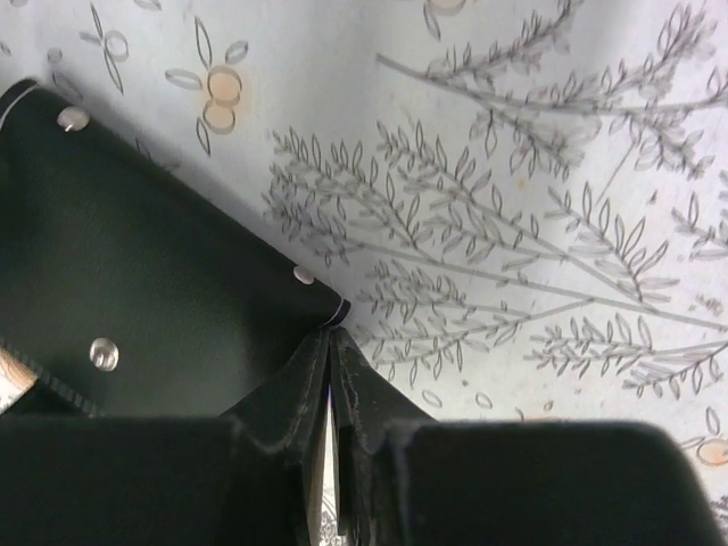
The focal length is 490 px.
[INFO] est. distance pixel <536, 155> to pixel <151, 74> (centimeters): 10
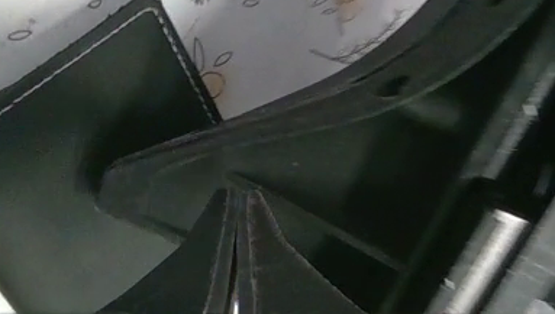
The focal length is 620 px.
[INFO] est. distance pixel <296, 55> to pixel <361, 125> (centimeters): 6
